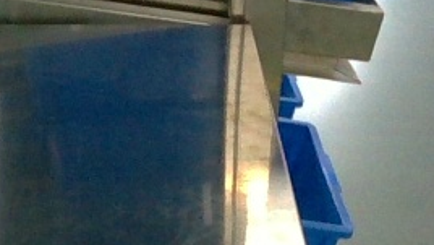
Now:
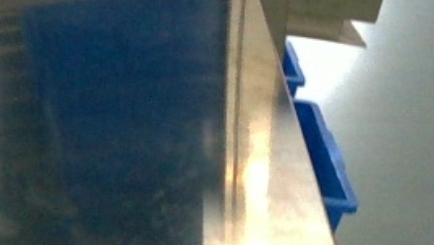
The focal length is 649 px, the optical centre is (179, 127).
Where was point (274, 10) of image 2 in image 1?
[270, 56]
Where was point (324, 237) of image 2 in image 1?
out of view
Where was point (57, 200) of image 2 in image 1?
out of view
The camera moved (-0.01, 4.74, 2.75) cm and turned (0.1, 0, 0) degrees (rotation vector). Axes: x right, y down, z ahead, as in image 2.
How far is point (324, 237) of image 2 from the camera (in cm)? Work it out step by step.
In image 1: out of view, so can't triangulate
Depth by eye: about 34.7 cm
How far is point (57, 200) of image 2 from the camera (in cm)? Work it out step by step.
In image 1: out of view, so can't triangulate
Depth by eye: about 37.7 cm
